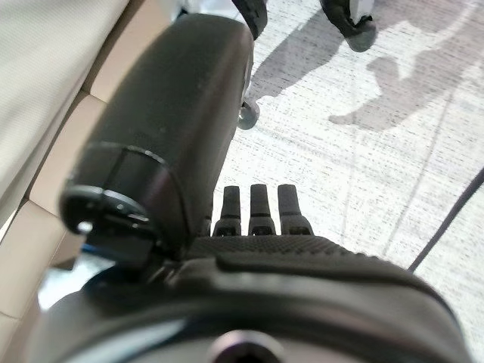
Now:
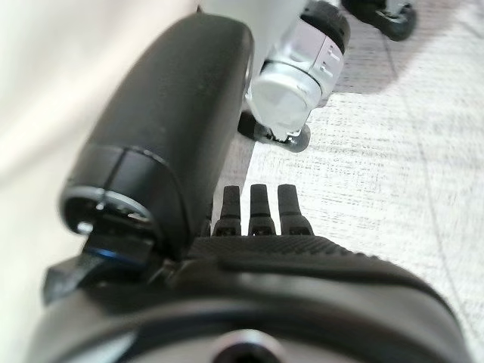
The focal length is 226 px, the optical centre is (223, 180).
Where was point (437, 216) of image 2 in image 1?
[342, 217]
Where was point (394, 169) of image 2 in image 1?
[319, 167]
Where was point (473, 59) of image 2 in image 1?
[414, 87]
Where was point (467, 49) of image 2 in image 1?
[412, 77]
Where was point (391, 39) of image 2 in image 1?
[352, 48]
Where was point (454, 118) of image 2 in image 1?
[381, 135]
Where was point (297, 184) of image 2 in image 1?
[235, 159]
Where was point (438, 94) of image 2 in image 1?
[375, 110]
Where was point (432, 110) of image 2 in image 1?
[366, 123]
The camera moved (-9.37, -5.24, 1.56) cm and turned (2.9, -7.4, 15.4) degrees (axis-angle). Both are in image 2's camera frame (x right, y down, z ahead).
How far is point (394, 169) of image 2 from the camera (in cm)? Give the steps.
In image 1: (319, 167)
Lens distortion: small
Without the rotation = (319, 167) rotated by (-2.9, 7.4, -15.4) degrees = (349, 147)
Parallax in x = 349 - 394 = -45 px
Pixels from centre = 349 - 223 = 126 px
Depth = (focal length * move right - pixels from centre * move ahead) / parallax = (226 * (-9.37) - 126 * 1.56) / (-45) = (-2117.62 - 196.56) / (-45) = -2314.18 / (-45) = 51.4 cm
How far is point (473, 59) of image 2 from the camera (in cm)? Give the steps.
In image 1: (414, 87)
Lens distortion: too large to triangulate
Depth ≈ 47.7 cm
